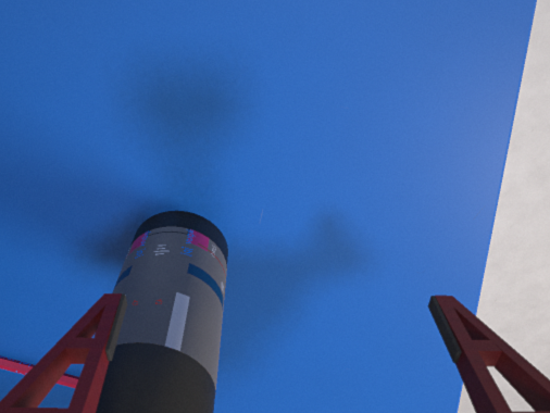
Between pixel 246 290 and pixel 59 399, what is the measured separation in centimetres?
17.4

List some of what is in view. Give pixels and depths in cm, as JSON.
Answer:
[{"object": "bottle", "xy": [159, 365], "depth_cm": 15.9}, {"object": "pencil", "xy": [8, 364], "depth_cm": 29.4}]

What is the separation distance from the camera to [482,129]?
0.222 metres

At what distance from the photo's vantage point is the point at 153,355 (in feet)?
0.530

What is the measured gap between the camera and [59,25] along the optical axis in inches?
7.48

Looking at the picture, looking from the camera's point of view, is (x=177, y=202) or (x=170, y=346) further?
(x=177, y=202)

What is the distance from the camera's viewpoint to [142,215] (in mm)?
242

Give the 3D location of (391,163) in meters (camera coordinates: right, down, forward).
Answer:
(0.056, -0.021, 0.230)

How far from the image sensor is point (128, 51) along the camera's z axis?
197 mm

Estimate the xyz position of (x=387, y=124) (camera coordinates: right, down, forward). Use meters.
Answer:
(0.051, -0.038, 0.219)

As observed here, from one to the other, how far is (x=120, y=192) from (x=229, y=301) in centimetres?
9.3

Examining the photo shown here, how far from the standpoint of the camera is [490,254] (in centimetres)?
110.9

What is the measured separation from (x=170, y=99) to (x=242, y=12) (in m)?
0.050

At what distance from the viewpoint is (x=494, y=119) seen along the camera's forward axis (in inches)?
8.65

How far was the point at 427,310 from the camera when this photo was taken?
28.3 centimetres

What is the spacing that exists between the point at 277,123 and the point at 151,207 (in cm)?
8.0
